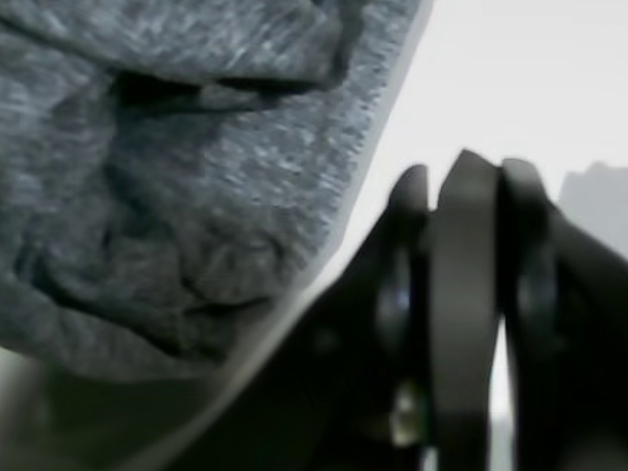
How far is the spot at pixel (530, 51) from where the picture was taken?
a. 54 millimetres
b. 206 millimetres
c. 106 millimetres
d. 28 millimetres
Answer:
b. 206 millimetres
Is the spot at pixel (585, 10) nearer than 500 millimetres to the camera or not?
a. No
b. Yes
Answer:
b. Yes
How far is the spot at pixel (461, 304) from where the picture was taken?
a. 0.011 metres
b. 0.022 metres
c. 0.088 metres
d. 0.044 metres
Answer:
c. 0.088 metres
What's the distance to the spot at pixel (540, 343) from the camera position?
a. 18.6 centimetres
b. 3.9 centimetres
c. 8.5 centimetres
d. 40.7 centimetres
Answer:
c. 8.5 centimetres
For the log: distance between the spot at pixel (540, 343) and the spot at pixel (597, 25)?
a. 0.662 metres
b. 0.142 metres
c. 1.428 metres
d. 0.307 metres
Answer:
b. 0.142 metres
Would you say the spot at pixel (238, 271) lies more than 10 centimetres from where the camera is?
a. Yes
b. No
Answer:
a. Yes
